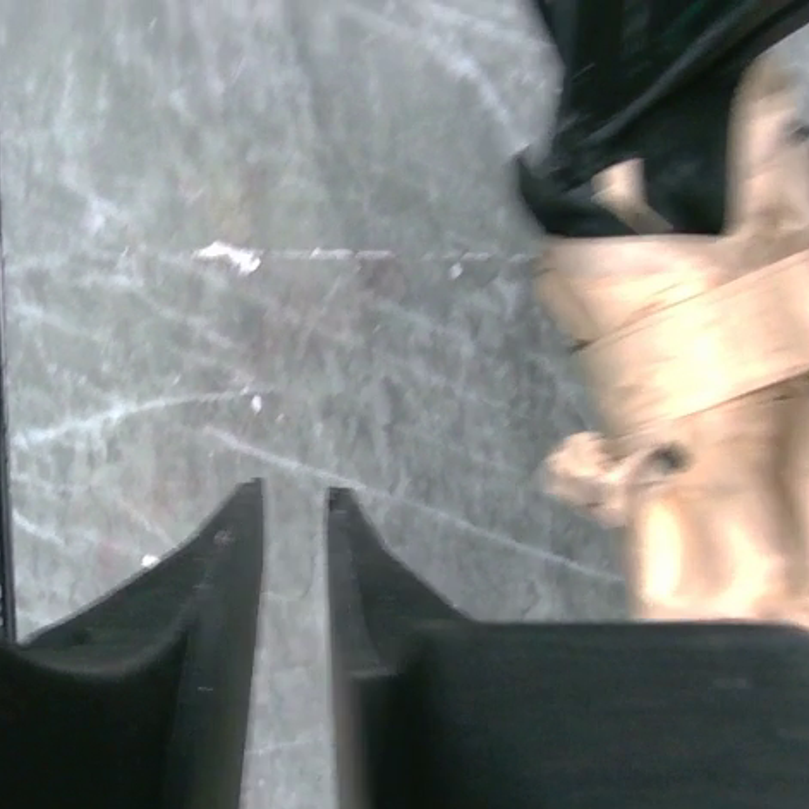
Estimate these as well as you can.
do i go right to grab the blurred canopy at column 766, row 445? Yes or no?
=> Yes.
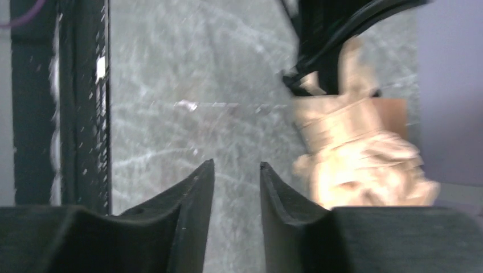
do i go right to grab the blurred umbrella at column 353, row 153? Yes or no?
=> Yes.
